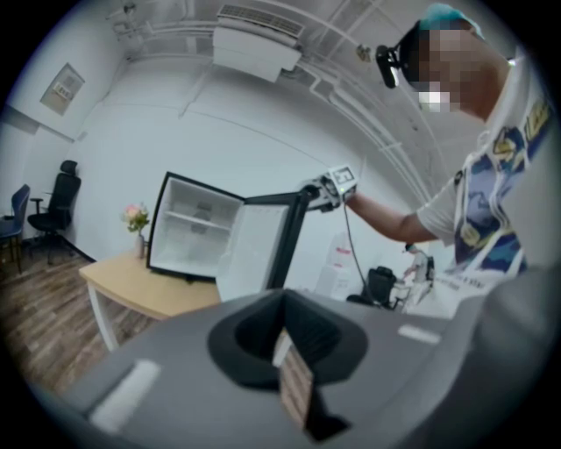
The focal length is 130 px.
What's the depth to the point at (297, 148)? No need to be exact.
59 in
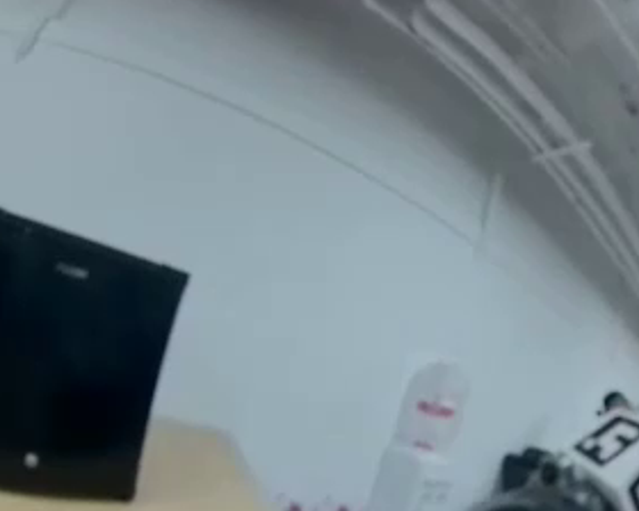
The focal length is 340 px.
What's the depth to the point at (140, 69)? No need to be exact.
57 in
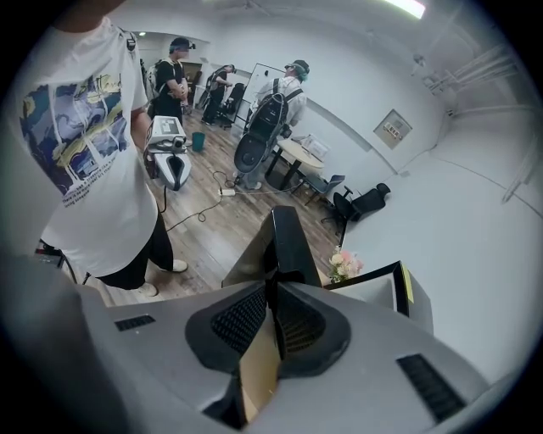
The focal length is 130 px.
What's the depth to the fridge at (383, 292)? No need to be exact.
9 in
